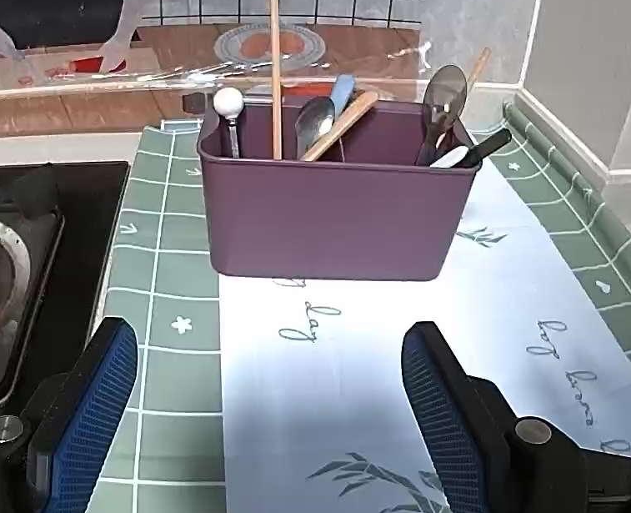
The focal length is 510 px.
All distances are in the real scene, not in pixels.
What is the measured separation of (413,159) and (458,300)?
11.6 centimetres

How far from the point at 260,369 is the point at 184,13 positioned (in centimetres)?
36.6

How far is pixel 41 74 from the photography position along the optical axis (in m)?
0.48

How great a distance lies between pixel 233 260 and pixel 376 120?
0.496ft

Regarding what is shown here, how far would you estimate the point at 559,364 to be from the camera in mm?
339

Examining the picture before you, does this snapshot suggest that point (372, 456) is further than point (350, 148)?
No

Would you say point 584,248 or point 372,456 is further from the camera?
point 584,248

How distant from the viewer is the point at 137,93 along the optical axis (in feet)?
1.67

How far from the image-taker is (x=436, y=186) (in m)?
0.33

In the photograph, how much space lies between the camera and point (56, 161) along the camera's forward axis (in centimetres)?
47.5

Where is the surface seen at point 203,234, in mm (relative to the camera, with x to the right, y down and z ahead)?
(-92, -17, 415)

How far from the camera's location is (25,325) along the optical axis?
31.1cm

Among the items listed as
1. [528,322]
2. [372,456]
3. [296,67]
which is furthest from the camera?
[296,67]

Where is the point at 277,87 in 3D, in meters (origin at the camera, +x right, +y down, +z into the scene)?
(-0.027, -0.124, 0.362)

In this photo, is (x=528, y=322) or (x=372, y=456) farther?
(x=528, y=322)

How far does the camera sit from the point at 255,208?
0.34 meters

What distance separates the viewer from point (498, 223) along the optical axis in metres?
0.46

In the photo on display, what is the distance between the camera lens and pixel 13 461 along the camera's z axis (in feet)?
0.22

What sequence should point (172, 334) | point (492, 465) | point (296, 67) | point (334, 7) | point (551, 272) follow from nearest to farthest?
1. point (492, 465)
2. point (172, 334)
3. point (551, 272)
4. point (334, 7)
5. point (296, 67)

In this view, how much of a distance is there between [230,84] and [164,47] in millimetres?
83

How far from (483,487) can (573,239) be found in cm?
43.5

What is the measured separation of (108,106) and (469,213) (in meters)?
0.39

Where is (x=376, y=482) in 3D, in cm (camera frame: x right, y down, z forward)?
(3.6, 12.8, 27.0)
